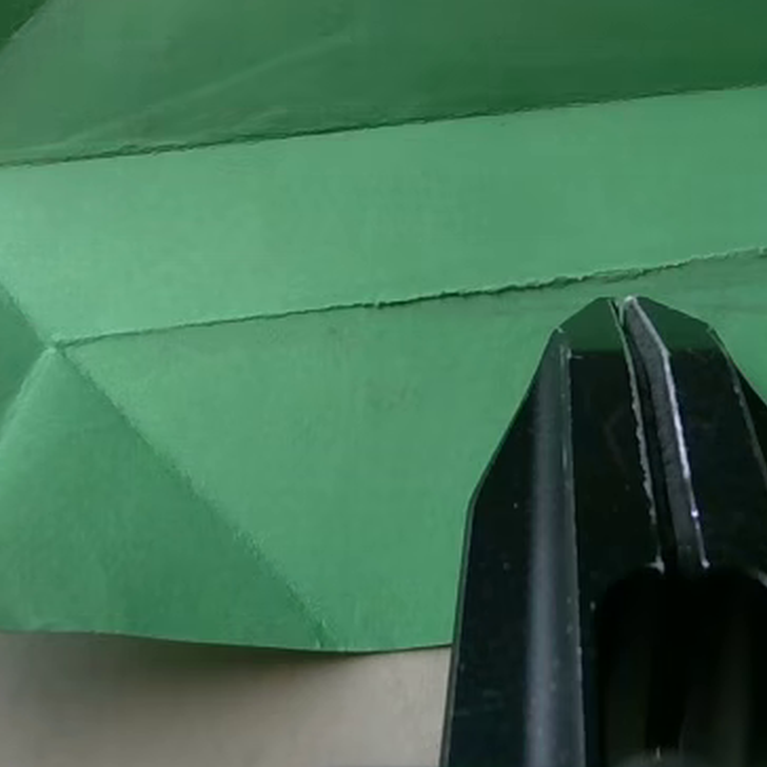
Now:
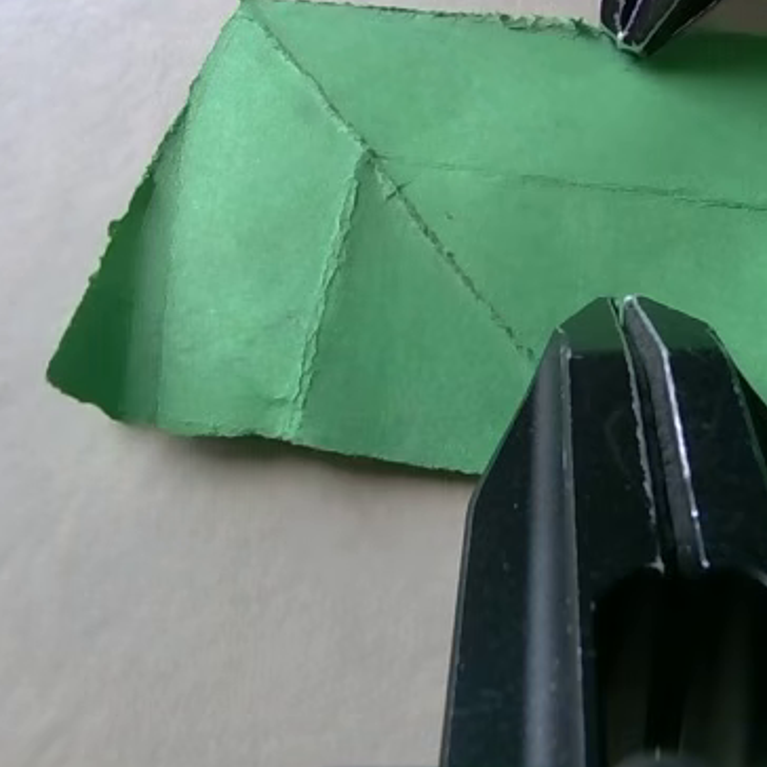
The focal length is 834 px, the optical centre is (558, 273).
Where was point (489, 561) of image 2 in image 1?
on the gripper
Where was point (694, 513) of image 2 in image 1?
on the gripper
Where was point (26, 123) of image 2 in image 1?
out of view
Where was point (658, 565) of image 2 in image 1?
on the gripper
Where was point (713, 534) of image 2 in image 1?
on the gripper
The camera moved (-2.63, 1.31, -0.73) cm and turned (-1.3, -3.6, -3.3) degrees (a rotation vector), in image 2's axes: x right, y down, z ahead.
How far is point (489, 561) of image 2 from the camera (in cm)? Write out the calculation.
In image 1: it moves with the camera, so can't triangulate
Depth by eye ≈ 6.1 cm
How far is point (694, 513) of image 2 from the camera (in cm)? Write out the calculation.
In image 1: it moves with the camera, so can't triangulate
Depth by eye ≈ 6.1 cm
